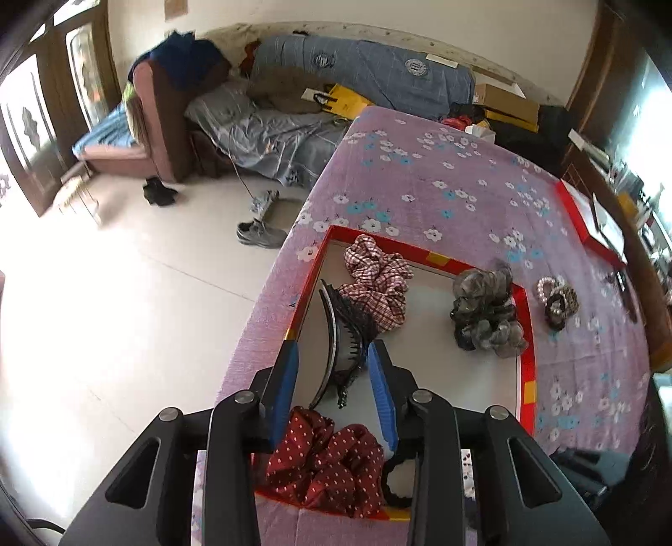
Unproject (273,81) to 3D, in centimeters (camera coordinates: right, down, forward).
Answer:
(-38.9, -127.4, 125.4)

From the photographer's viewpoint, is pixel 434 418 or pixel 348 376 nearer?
pixel 434 418

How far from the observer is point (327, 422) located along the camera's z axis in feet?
0.587

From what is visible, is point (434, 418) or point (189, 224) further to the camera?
point (189, 224)

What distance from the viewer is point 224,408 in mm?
69

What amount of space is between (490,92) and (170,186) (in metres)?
2.038

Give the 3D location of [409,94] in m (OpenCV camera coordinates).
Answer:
(0.443, -1.105, 1.193)

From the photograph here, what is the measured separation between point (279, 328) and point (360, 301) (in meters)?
0.081

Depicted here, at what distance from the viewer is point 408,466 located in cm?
17.6

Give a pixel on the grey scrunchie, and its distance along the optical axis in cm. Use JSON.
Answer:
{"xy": [484, 309], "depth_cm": 22.3}

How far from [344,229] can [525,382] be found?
0.274 meters

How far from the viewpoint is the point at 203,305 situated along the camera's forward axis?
1.058m

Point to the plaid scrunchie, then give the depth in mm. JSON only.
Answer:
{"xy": [375, 281], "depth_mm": 237}

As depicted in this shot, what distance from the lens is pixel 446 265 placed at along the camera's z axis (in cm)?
28.0

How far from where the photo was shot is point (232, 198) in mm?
1414

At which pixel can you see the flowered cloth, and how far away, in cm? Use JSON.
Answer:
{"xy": [441, 167], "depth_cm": 43.8}

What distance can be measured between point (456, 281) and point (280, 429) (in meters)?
0.232

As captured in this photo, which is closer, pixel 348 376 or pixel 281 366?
pixel 281 366

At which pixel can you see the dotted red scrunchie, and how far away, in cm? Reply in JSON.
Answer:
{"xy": [323, 458], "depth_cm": 14.7}

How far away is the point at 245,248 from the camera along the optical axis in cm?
123.1

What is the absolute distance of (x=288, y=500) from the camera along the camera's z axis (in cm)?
13.3

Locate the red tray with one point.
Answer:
[526,336]
